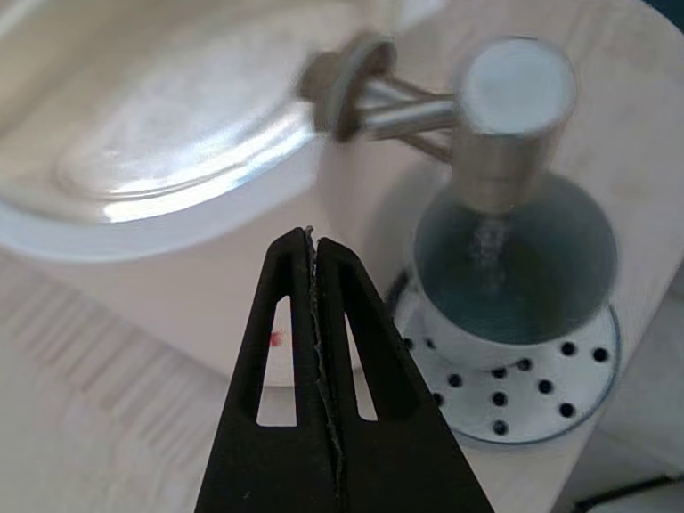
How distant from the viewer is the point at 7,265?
46.1 cm

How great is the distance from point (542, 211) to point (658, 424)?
37.13 inches

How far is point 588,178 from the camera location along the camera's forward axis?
0.405 metres

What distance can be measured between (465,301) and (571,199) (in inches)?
2.21

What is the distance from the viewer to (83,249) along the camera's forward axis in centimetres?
16.7

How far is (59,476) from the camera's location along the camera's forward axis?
385mm

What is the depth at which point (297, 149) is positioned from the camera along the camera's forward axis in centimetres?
17.2

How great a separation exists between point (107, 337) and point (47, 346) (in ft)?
0.176

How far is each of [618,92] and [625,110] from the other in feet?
0.051

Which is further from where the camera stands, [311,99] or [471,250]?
[471,250]

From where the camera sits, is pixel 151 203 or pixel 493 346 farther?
pixel 493 346

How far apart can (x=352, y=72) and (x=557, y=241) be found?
12.8cm

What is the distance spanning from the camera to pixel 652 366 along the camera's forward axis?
41.89 inches

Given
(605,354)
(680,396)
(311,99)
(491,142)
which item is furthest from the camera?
(680,396)

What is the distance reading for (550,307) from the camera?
9.41 inches

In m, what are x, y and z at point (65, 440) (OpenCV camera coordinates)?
(-0.202, 0.135, 0.395)

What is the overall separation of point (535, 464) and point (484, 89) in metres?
0.273

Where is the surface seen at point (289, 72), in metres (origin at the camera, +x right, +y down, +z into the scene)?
(-0.016, -0.055, 0.175)

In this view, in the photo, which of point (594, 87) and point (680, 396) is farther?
point (680, 396)

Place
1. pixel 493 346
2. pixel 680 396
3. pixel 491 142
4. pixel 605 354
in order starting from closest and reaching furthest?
pixel 491 142
pixel 493 346
pixel 605 354
pixel 680 396

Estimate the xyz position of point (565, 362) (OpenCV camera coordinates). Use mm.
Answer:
(114, 55, 318)

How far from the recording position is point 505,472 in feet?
1.127

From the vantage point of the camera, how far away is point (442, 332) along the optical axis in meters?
0.265
